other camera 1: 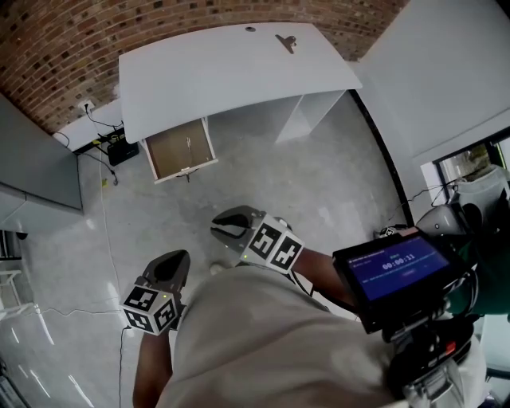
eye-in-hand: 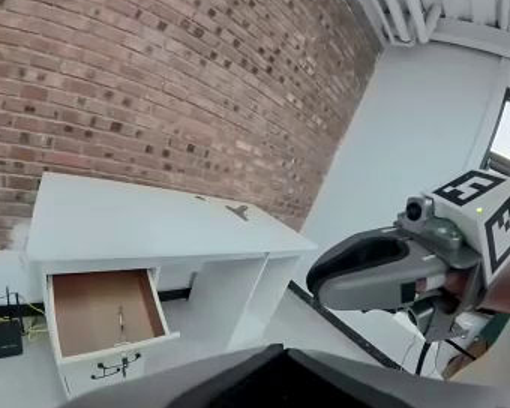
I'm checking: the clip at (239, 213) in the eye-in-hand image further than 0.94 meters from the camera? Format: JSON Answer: {"result": true}
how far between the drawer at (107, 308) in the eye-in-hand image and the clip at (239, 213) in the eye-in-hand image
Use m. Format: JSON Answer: {"result_m": 0.8}
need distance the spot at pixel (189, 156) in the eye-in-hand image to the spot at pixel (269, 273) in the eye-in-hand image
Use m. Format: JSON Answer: {"result_m": 0.8}
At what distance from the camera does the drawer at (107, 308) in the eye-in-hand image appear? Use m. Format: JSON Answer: {"result_m": 0.6}
